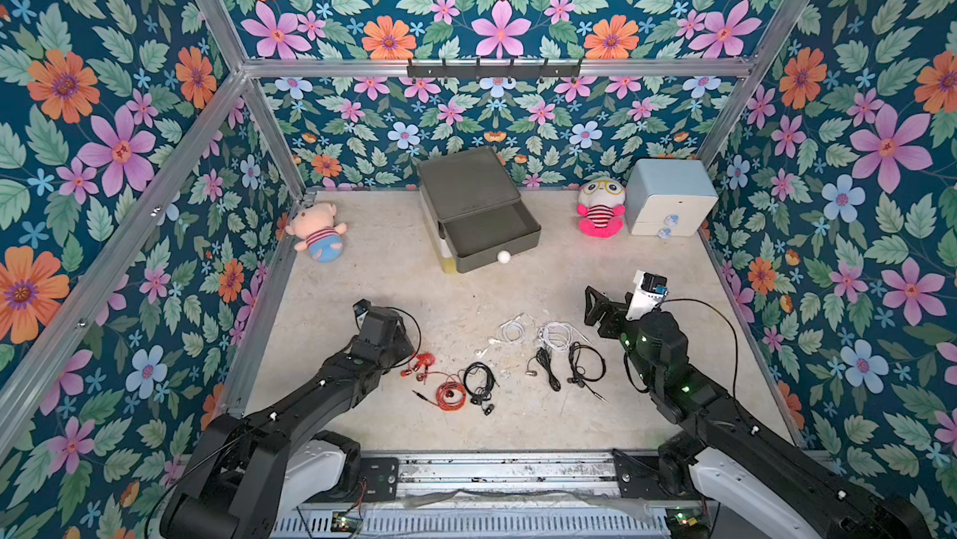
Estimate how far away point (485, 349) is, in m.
0.909
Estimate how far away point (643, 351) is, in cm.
63.4
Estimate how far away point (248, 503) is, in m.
0.408
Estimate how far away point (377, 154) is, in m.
1.166
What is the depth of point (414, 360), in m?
0.888
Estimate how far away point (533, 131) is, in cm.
111.3
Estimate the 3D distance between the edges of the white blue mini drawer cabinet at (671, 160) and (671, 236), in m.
0.200
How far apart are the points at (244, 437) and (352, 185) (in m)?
0.889
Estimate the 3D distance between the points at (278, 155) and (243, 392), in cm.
61.3
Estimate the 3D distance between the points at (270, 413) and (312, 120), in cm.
79.4
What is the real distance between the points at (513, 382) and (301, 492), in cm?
45.5
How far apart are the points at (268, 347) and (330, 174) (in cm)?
52.8
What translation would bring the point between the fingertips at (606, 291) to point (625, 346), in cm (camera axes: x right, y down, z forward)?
-0.6, 7.5, -12.1
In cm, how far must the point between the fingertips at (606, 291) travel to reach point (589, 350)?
16.7
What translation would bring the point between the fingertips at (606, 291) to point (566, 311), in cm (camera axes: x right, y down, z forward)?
-4.5, 7.1, 15.2
